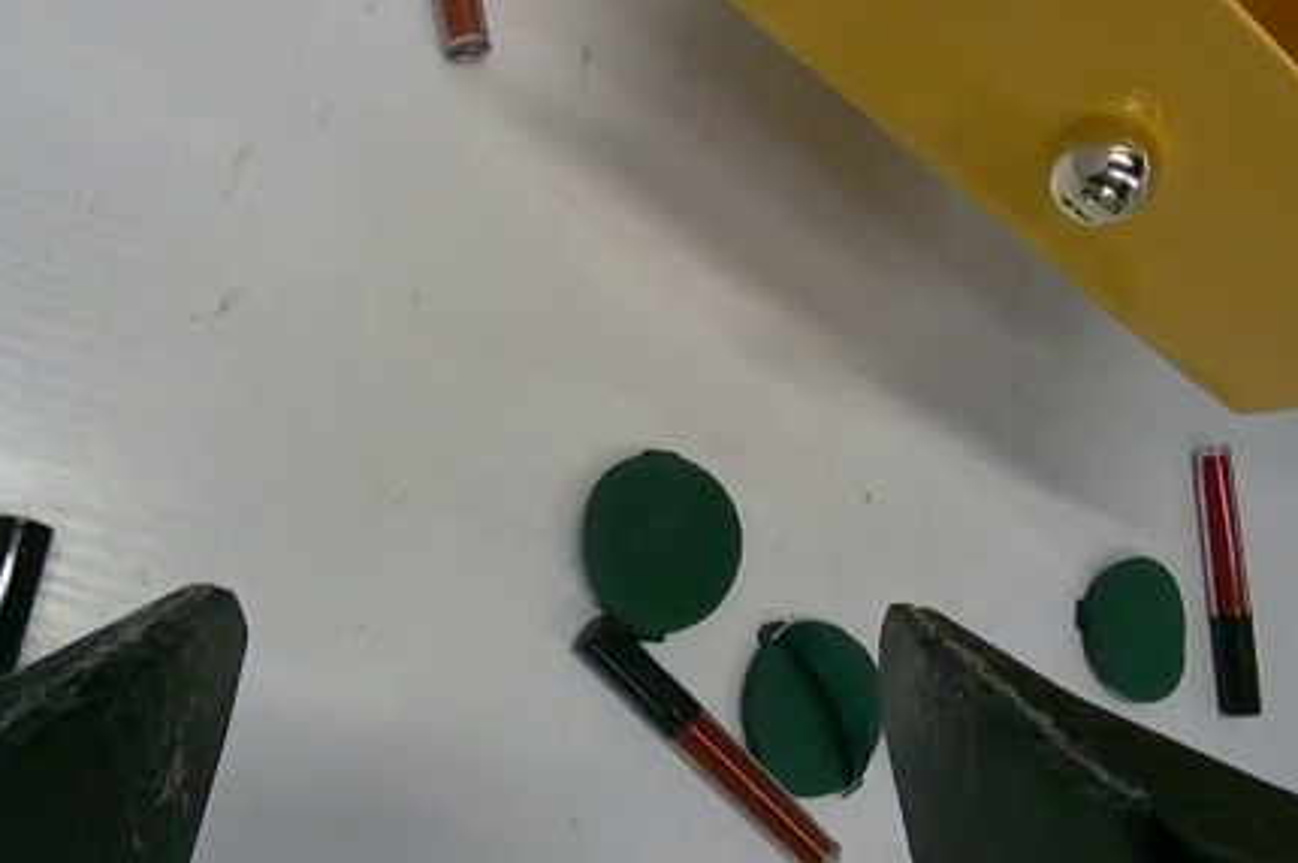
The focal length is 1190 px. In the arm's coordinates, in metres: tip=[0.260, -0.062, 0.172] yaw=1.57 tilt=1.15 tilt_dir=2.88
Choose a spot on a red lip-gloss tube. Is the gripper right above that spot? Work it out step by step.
Red lip-gloss tube: at (611, 647)
Going straight down, the gripper lands at: (254, 669)
Gap right in the picture ≈ 0.093 m
Gap up in the picture ≈ 0.008 m
Picture right, in the arm's axes = (cos(yaw), sin(yaw)) = (cos(1.57), sin(1.57)) = (0.001, 1.000)
Picture up, in the arm's axes = (-sin(yaw), cos(yaw)) = (-1.000, 0.001)
Move = gap right × picture right + gap up × picture up = 0.093 × (0.001, 1.000) + 0.008 × (-1.000, 0.001) = (-0.008, 0.093) m
Goal = tip + move = (0.260, -0.062) + (-0.008, 0.093) = (0.252, 0.031) m
Distance to move = √((-0.008)² + 0.093²) = 0.093 m
Lined up (within 0.02 m)? 0.093 ≥ 0.02, so no
